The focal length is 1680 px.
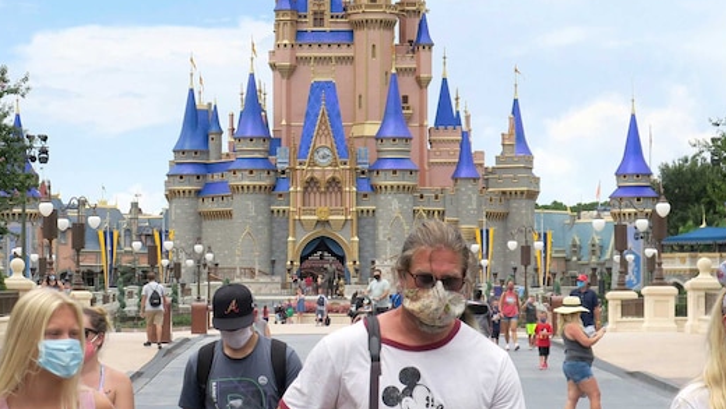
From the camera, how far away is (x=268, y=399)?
23.4 feet

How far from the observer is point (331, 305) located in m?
73.6

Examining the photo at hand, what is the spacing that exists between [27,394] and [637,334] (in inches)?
1378

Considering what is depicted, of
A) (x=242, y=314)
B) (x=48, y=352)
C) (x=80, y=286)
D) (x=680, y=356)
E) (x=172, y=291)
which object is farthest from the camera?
(x=172, y=291)

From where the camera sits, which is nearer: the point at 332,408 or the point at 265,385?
the point at 332,408

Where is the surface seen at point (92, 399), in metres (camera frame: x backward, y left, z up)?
(-4.85, 0.78, -0.56)

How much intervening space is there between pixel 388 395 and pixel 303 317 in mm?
60823

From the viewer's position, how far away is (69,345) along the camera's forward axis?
4.64 m

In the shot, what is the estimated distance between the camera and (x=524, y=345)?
122ft

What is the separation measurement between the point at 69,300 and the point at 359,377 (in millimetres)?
849

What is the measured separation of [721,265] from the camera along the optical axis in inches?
199

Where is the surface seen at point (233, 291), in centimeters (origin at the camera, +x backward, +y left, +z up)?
(-709, 54, -37)

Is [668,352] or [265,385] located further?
[668,352]

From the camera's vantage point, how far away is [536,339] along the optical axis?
28.9 metres

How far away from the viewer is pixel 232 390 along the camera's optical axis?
7122 millimetres

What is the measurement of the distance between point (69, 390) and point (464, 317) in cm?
120

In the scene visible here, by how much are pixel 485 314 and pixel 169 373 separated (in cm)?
2196

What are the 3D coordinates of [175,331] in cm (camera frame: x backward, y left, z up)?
(-4814, 538, -364)

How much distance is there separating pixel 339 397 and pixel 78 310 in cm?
79

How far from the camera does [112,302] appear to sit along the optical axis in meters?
70.8

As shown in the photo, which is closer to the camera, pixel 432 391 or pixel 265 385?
pixel 432 391

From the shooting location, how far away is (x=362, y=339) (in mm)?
4760

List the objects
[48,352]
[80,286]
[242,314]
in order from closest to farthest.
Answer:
[48,352], [242,314], [80,286]
